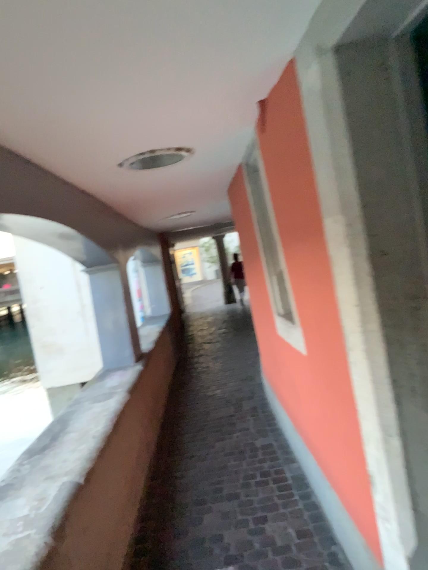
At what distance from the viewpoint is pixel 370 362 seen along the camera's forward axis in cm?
141

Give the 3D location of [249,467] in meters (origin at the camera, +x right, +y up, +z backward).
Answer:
(0.23, -1.20, -3.05)

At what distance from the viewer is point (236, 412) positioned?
412cm

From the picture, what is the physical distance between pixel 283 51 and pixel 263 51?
0.08 meters

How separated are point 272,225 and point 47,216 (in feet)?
4.12

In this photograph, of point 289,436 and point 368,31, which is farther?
point 289,436

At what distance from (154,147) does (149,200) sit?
180 centimetres

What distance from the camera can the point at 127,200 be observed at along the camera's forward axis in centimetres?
390

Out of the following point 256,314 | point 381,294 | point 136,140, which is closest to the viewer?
point 381,294

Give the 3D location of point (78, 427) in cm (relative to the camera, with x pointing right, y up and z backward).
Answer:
(-72, -79, -256)

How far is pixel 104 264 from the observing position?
4.01 metres

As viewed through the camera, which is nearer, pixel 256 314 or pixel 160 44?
pixel 160 44

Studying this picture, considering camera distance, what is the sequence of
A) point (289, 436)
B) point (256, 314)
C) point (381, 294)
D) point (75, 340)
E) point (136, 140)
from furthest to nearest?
1. point (75, 340)
2. point (256, 314)
3. point (289, 436)
4. point (136, 140)
5. point (381, 294)

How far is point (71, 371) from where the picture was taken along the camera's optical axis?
389cm

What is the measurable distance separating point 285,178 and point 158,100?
53 cm

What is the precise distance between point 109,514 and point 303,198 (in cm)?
169

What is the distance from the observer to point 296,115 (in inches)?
61.2

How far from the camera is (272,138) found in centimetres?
186

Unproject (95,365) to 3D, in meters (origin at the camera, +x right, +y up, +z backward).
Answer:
(-1.00, -0.74, -4.09)

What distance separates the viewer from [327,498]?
2164mm

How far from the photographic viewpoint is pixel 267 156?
1.99m

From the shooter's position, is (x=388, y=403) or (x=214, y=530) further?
(x=214, y=530)

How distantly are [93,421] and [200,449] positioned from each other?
1101mm
